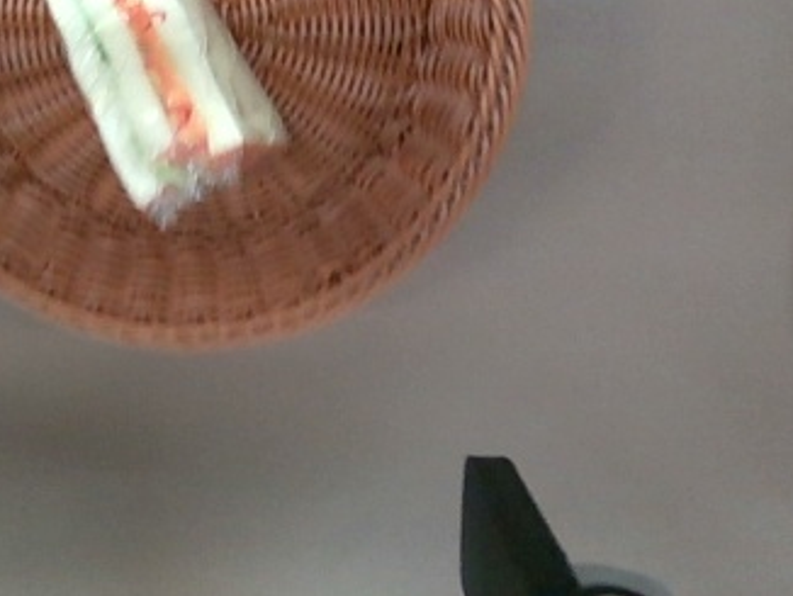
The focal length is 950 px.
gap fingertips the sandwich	8.5 inches.
